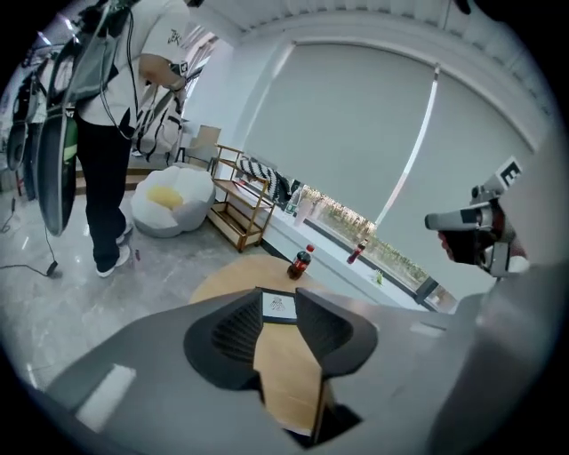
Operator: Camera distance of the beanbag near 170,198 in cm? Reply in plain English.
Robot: About 109 cm from the camera.
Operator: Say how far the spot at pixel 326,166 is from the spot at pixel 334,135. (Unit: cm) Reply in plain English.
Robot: I get 31 cm.
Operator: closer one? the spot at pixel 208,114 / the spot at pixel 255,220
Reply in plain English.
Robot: The spot at pixel 255,220 is nearer the lens.
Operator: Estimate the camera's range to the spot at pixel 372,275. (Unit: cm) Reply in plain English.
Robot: Roughly 101 cm from the viewpoint.
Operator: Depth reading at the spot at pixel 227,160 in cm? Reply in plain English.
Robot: That's 123 cm.
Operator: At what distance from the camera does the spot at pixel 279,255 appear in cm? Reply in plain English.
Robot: The spot at pixel 279,255 sits about 132 cm away.
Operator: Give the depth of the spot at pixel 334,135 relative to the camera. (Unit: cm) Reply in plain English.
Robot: Looks like 105 cm.
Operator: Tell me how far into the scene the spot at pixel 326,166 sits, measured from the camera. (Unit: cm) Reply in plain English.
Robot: That's 114 cm.
